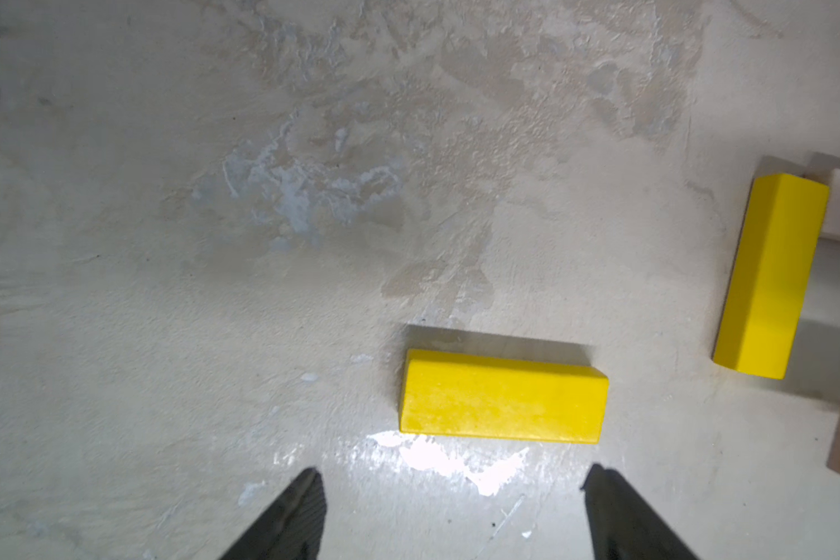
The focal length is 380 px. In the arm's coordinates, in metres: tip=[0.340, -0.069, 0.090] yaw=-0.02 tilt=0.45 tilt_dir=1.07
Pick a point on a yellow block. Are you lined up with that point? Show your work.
Yellow block: pixel (502, 397)
Going straight down, the gripper lands at: (435, 396)
Offset right in the picture ≈ 0.029 m
Offset up in the picture ≈ -0.002 m
Picture right, in the arm's axes = (cos(yaw), sin(yaw)) = (cos(-0.02), sin(-0.02)) = (1.000, -0.020)
Picture up, in the arm's axes = (-sin(yaw), cos(yaw)) = (0.020, 1.000)
Move = offset right × picture right + offset up × picture up = 0.029 × (1.000, -0.020) + (-0.002) × (0.020, 1.000) = (0.029, -0.003) m
Target = tip + move = (0.340, -0.069) + (0.029, -0.003) = (0.369, -0.072) m
Distance to move = √(0.029² + (-0.003)²) = 0.029 m
Lined up (within 0.02 m)? 0.029 ≥ 0.02, so no
